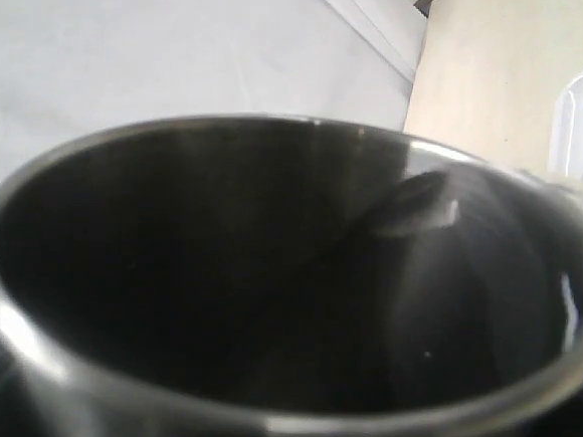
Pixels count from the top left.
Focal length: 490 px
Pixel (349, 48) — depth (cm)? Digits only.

72.5

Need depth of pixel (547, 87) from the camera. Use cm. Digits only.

46.6

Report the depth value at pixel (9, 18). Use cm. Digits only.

42.0

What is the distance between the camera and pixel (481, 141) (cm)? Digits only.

51.0

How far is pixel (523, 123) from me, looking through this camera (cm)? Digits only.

46.9

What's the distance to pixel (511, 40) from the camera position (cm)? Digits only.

57.7

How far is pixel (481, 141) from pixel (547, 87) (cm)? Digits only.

7.5

